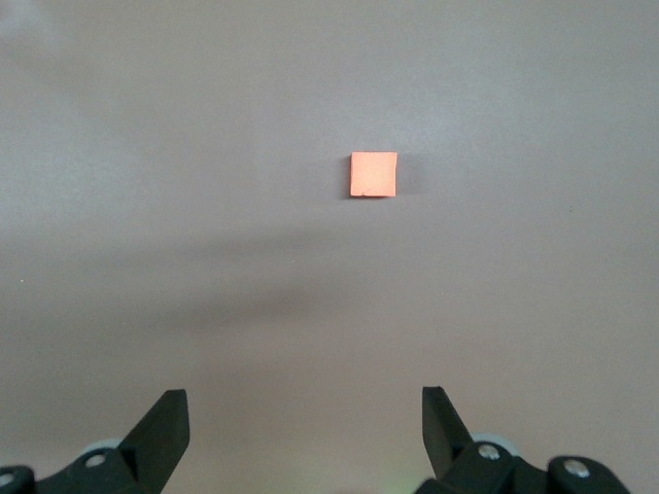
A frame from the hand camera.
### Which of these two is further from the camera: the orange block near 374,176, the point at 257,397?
point at 257,397

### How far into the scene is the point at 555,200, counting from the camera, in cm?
59.9

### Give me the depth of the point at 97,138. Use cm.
60.5

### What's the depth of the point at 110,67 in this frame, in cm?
58.6

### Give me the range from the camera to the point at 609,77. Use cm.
56.5

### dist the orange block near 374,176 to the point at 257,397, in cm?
41.6

